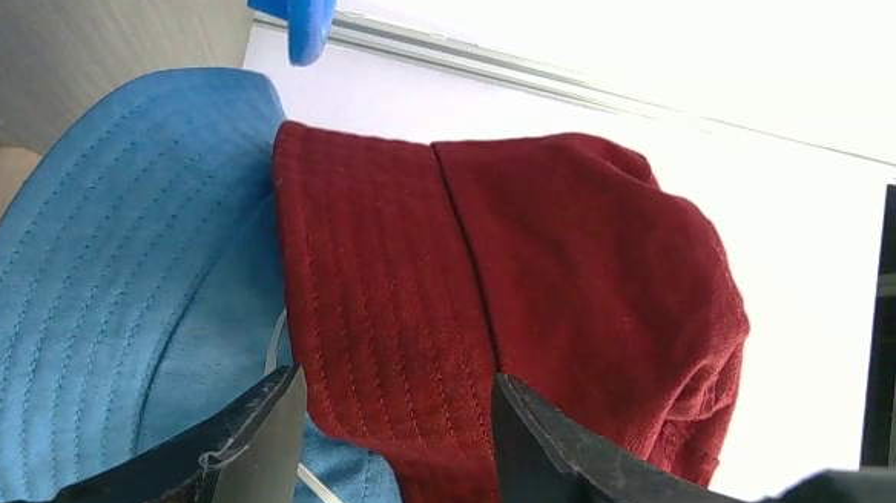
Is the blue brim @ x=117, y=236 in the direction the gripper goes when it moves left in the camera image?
yes
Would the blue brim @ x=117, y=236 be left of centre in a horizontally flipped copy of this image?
no
